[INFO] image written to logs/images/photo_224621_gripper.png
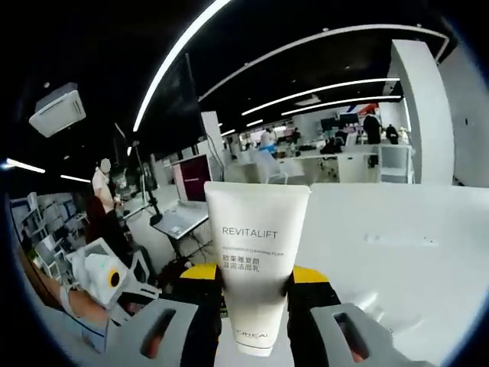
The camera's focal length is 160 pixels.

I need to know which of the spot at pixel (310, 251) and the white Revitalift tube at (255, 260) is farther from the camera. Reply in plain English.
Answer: Measured from the camera, the farther of the spot at pixel (310, 251) and the white Revitalift tube at (255, 260) is the spot at pixel (310, 251).
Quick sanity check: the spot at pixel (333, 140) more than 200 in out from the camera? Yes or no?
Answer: no
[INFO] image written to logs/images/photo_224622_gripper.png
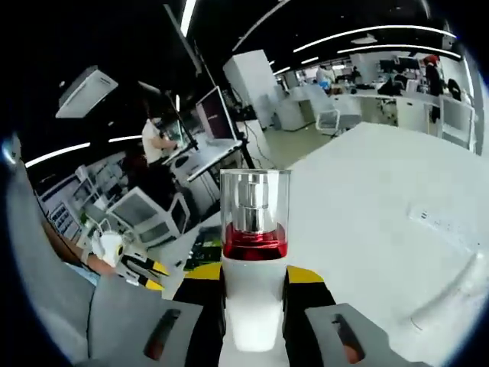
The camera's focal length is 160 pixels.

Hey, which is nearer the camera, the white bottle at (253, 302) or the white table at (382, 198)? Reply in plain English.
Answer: Checking the white bottle at (253, 302) against the white table at (382, 198), the one with less depth is the white bottle.
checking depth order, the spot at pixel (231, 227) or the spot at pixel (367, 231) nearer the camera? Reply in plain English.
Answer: Comparing how far the spot at pixel (231, 227) and the spot at pixel (367, 231) are from the camera, the nearer is the spot at pixel (231, 227).
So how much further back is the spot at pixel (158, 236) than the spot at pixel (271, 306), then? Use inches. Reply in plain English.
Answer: Depth-wise, the spot at pixel (158, 236) exceeds the spot at pixel (271, 306) by 41.9 in.
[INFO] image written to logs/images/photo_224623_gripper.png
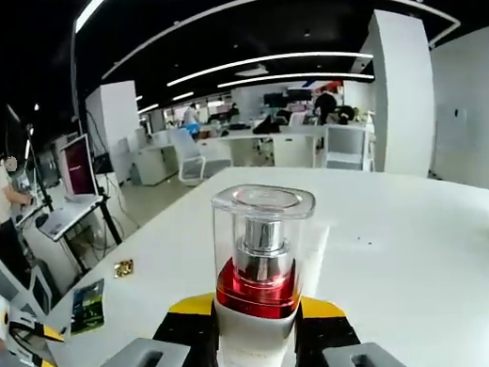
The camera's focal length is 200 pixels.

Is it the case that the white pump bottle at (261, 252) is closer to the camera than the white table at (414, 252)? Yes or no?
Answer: yes
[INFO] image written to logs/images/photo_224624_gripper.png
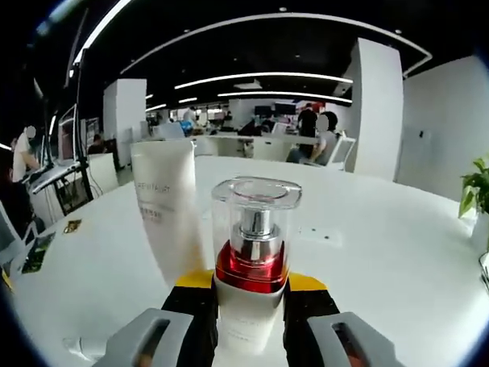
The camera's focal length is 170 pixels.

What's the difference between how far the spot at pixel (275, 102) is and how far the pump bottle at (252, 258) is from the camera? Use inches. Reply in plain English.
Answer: From the viewpoint, the spot at pixel (275, 102) is farther than the pump bottle at (252, 258) by approximately 177.2 in.
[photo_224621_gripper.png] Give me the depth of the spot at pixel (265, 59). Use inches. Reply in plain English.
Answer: From where the picture was taken, the spot at pixel (265, 59) is about 91.5 in away.
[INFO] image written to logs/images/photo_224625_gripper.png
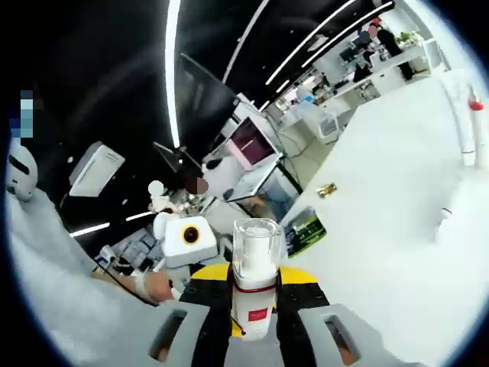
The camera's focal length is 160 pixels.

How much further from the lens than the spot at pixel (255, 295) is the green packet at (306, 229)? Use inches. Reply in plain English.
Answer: Subtracting the depth of the spot at pixel (255, 295) from that of the green packet at (306, 229) gives 12.4 in.
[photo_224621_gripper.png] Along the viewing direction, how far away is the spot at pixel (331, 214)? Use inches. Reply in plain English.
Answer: The spot at pixel (331, 214) lies at roughly 26.2 in from the camera.
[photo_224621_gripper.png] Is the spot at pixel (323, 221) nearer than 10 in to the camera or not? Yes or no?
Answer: no
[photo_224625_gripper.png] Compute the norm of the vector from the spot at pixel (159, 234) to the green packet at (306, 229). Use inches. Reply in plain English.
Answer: The distance from the spot at pixel (159, 234) to the green packet at (306, 229) is 13.8 in.
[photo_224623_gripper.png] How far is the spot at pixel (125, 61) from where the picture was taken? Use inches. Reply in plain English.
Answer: The spot at pixel (125, 61) has a depth from the camera of 116.2 in.
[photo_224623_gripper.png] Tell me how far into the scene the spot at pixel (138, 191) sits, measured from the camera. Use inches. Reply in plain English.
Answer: Along the camera's viewing axis, the spot at pixel (138, 191) is 134.4 in out.
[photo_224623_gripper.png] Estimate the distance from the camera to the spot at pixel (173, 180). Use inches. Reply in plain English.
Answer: The range from the camera to the spot at pixel (173, 180) is 144.9 in.
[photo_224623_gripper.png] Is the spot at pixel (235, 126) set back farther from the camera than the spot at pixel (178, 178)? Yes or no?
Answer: no
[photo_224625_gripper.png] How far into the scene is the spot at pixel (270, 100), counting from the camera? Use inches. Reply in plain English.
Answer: Along the camera's viewing axis, the spot at pixel (270, 100) is 189.4 in out.
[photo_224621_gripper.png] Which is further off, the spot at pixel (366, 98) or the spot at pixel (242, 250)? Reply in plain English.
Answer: Comparing how far the spot at pixel (366, 98) and the spot at pixel (242, 250) are from the camera, the farther is the spot at pixel (366, 98).
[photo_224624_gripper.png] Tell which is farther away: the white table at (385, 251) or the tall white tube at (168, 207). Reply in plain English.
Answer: Comparing how far the white table at (385, 251) and the tall white tube at (168, 207) are from the camera, the farther is the white table.
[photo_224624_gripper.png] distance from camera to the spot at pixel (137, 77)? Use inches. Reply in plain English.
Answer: The picture puts the spot at pixel (137, 77) at a depth of 134.1 in.
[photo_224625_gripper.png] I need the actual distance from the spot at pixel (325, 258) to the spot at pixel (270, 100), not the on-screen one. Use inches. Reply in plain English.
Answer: The real-world distance between the spot at pixel (325, 258) and the spot at pixel (270, 100) is approximately 218.7 in.
